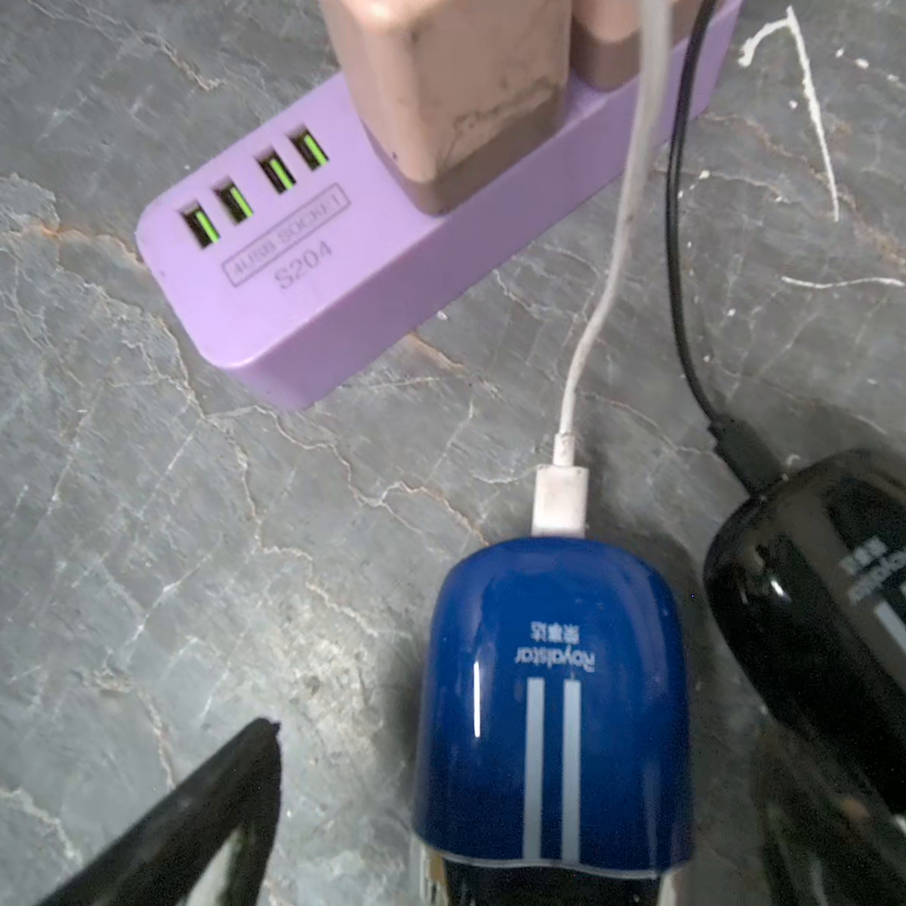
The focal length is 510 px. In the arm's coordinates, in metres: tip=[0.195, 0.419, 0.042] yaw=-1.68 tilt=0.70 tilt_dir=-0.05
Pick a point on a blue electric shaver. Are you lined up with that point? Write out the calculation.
Blue electric shaver: at (550, 704)
Where the gripper would land, going straight down: (527, 743)
Offset right in the image ~ 0.004 m
Offset up in the image ~ 0.008 m
Image right, in the arm's axes = (cos(yaw), sin(yaw)) = (cos(-1.68), sin(-1.68)) = (-0.109, -0.994)
Image up, in the arm's axes = (-sin(yaw), cos(yaw)) = (0.994, -0.109)
Move = offset right * image right + offset up * image up = 0.004 * (-0.109, -0.994) + 0.008 * (0.994, -0.109) = (0.008, -0.005) m
Goal = tip + move = (0.195, 0.419) + (0.008, -0.005) = (0.203, 0.414) m
Length of the move = sqrt(0.008**2 + (-0.005)**2) = 0.009 m
Lined up (within 0.02 m)? 0.009 < 0.02, so yes
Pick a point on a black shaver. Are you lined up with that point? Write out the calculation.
Black shaver: at (900, 652)
Where the gripper would land, going straight down: (527, 743)
Offset right in the image ~ 0.067 m
Offset up in the image ~ 0.017 m
Image right, in the arm's axes = (cos(yaw), sin(yaw)) = (cos(-1.68), sin(-1.68)) = (-0.109, -0.994)
Image up, in the arm's axes = (-sin(yaw), cos(yaw)) = (0.994, -0.109)
Move = offset right * image right + offset up * image up = 0.067 * (-0.109, -0.994) + 0.017 * (0.994, -0.109) = (0.010, -0.068) m
Goal = tip + move = (0.195, 0.419) + (0.010, -0.068) = (0.205, 0.351) m
Length of the move = sqrt(0.010**2 + (-0.068)**2) = 0.069 m
Lined up (within 0.02 m)? 0.069 >= 0.02, so no
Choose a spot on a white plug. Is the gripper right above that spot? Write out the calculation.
White plug: at (560, 498)
Where the gripper would land, going straight down: (527, 743)
Offset right in the image ~ 0.007 m
Offset up in the image ~ 0.047 m
Image right, in the arm's axes = (cos(yaw), sin(yaw)) = (cos(-1.68), sin(-1.68)) = (-0.109, -0.994)
Image up, in the arm's axes = (-sin(yaw), cos(yaw)) = (0.994, -0.109)
Move = offset right * image right + offset up * image up = 0.007 * (-0.109, -0.994) + 0.047 * (0.994, -0.109) = (0.046, -0.012) m
Goal = tip + move = (0.195, 0.419) + (0.046, -0.012) = (0.241, 0.407) m
Length of the move = sqrt(0.046**2 + (-0.012)**2) = 0.048 m
Lined up (within 0.02 m)? 0.048 >= 0.02, so no
